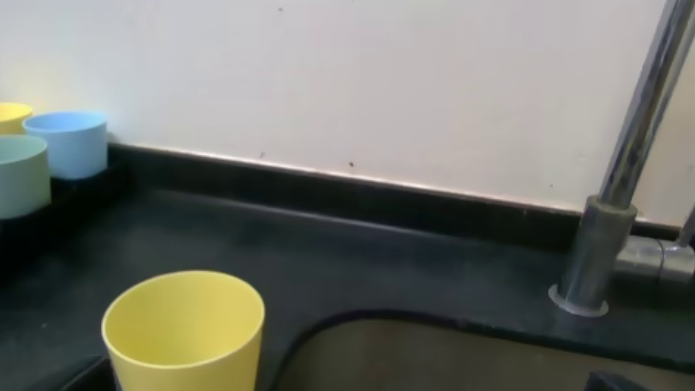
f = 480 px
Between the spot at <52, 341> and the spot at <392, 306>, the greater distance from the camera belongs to the spot at <392, 306>.
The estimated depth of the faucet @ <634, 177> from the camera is 0.356 m.
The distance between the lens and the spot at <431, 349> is 0.371 m.
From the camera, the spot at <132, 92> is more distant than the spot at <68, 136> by 0.077 m.
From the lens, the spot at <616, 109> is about 0.449 m away.
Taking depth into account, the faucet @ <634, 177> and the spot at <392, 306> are 0.208 m apart.
